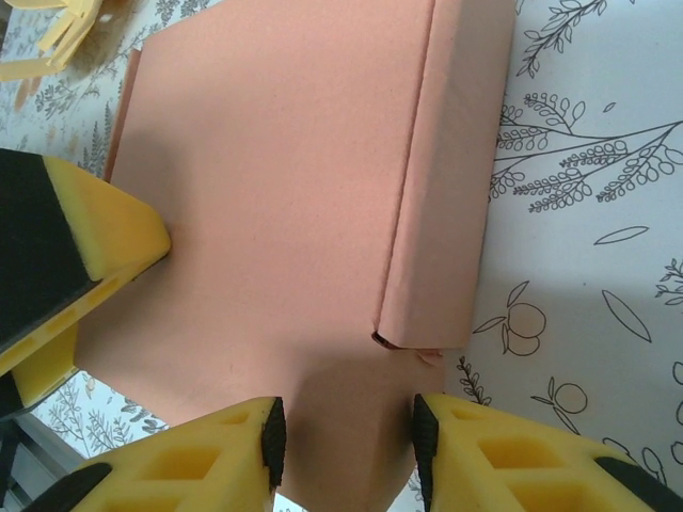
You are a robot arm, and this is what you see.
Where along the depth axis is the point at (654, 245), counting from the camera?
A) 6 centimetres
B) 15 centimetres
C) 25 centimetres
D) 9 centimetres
D
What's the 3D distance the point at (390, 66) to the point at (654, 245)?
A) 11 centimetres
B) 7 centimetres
B
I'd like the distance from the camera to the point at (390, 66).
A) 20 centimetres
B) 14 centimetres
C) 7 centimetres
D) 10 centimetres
D
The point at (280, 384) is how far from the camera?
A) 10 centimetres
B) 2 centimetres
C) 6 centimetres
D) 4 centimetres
A
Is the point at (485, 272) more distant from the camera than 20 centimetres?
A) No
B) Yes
A
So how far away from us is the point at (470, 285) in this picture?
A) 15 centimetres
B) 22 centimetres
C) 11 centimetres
C
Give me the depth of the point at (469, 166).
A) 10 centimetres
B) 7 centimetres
A
